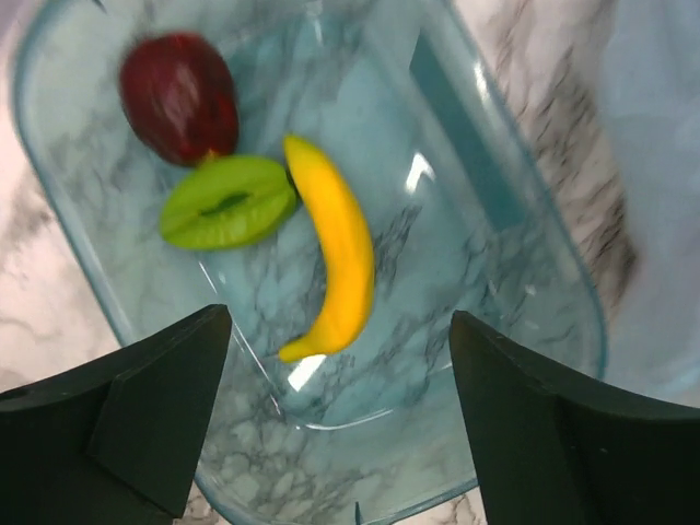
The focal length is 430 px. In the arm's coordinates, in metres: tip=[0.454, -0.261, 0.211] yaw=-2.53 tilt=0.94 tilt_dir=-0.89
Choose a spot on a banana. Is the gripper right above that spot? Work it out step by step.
Banana: pixel (341, 226)
Spot straight below the gripper: (362, 308)
Gap right in the picture ≈ -0.013 m
Gap up in the picture ≈ 0.053 m
Picture right, in the arm's axes = (cos(yaw), sin(yaw)) = (cos(-2.53), sin(-2.53)) = (-0.819, -0.574)
Picture up, in the arm's axes = (-sin(yaw), cos(yaw)) = (0.574, -0.819)
Move = gap right * picture right + gap up * picture up = -0.013 * (-0.819, -0.574) + 0.053 * (0.574, -0.819) = (0.041, -0.036) m
Target = tip + move = (0.454, -0.261) + (0.041, -0.036) = (0.495, -0.297) m
Length of the move = sqrt(0.041^2 + (-0.036)^2) = 0.055 m
Lined up (within 0.02 m)? 0.055 >= 0.02, so no
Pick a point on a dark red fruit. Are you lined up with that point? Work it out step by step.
Dark red fruit: pixel (176, 82)
Spot straight below the gripper: (362, 308)
Gap right in the picture ≈ -0.108 m
Gap up in the picture ≈ 0.135 m
Picture right, in the arm's axes = (cos(yaw), sin(yaw)) = (cos(-2.53), sin(-2.53)) = (-0.819, -0.574)
Picture up, in the arm's axes = (-sin(yaw), cos(yaw)) = (0.574, -0.819)
Move = gap right * picture right + gap up * picture up = -0.108 * (-0.819, -0.574) + 0.135 * (0.574, -0.819) = (0.166, -0.049) m
Target = tip + move = (0.454, -0.261) + (0.166, -0.049) = (0.620, -0.310) m
Length of the move = sqrt(0.166^2 + (-0.049)^2) = 0.173 m
Lined up (within 0.02 m)? 0.173 >= 0.02, so no
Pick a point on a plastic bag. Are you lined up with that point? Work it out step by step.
Plastic bag: pixel (650, 76)
Spot straight below the gripper: (362, 308)
Gap right in the picture ≈ 0.202 m
Gap up in the picture ≈ 0.163 m
Picture right, in the arm's axes = (cos(yaw), sin(yaw)) = (cos(-2.53), sin(-2.53)) = (-0.819, -0.574)
Picture up, in the arm's axes = (-sin(yaw), cos(yaw)) = (0.574, -0.819)
Move = gap right * picture right + gap up * picture up = 0.202 * (-0.819, -0.574) + 0.163 * (0.574, -0.819) = (-0.072, -0.249) m
Target = tip + move = (0.454, -0.261) + (-0.072, -0.249) = (0.382, -0.510) m
Length of the move = sqrt((-0.072)^2 + (-0.249)^2) = 0.259 m
Lined up (within 0.02 m)? 0.259 >= 0.02, so no
